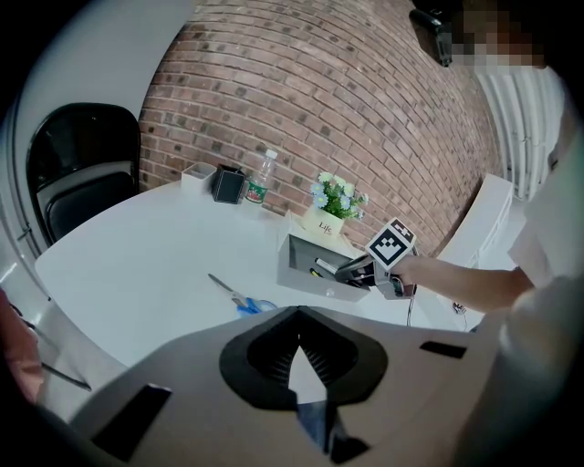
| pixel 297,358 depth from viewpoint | 17 cm. |
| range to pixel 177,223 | 27 cm. |
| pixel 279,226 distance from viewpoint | 52 cm. |
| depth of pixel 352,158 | 53 cm. |
